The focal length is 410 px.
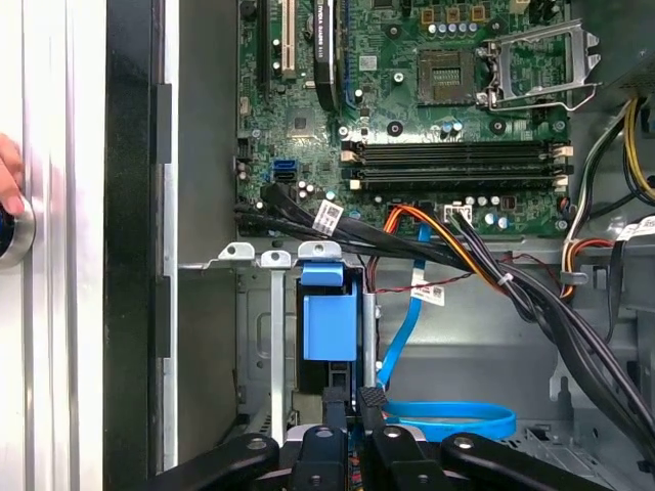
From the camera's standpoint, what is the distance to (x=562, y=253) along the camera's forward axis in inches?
11.75

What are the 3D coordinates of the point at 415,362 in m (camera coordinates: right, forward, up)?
(0.070, 0.318, -0.088)

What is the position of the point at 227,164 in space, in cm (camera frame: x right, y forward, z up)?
(-6.9, 28.9, 6.1)

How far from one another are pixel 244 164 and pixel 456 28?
0.626 ft

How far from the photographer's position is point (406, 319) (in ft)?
0.819

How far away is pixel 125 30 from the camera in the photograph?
6.18 inches

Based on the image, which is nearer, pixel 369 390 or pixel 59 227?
pixel 369 390

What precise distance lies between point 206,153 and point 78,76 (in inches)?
7.95

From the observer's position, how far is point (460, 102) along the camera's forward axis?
301 mm

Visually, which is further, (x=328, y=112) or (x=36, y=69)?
(x=36, y=69)

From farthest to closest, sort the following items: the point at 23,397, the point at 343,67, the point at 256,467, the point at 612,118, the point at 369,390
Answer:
1. the point at 23,397
2. the point at 612,118
3. the point at 343,67
4. the point at 369,390
5. the point at 256,467

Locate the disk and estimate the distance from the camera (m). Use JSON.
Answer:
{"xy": [330, 325], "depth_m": 0.164}

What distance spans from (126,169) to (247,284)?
182mm

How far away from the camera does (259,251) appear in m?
0.322

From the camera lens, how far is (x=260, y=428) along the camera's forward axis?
0.952 ft

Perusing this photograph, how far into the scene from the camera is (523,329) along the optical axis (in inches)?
12.27

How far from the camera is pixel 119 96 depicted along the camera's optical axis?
0.156m

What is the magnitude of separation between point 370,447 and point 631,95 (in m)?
0.302
